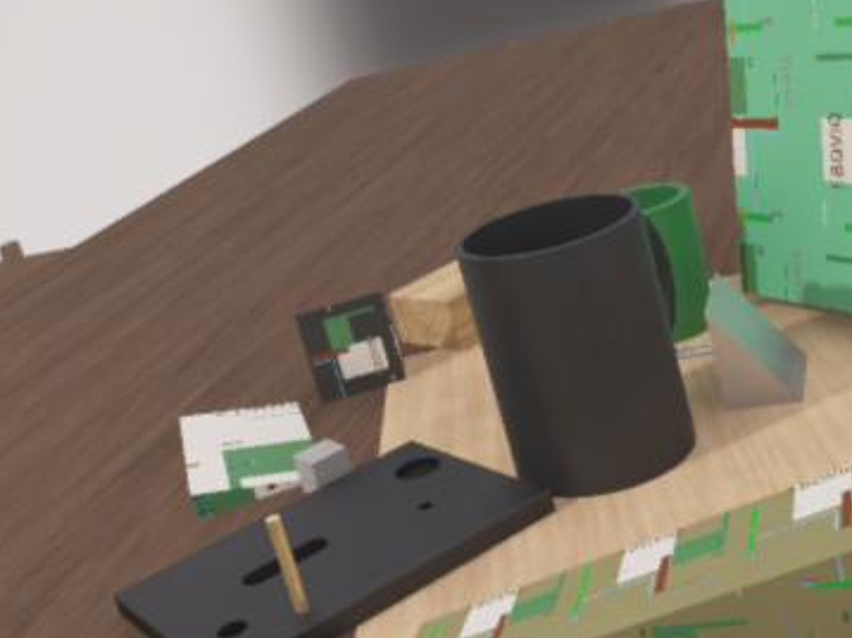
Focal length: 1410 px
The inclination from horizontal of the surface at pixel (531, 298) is 90°.
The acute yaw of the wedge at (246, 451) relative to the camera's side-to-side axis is 77°.
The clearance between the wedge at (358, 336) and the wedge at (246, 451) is 12 mm.
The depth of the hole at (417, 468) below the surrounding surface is 4 mm.
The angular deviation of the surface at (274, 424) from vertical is 78°.
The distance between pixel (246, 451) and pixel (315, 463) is 77 mm.
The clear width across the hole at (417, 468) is 20 mm.
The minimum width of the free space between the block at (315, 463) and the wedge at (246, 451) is 5 mm.
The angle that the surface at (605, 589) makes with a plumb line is 75°.
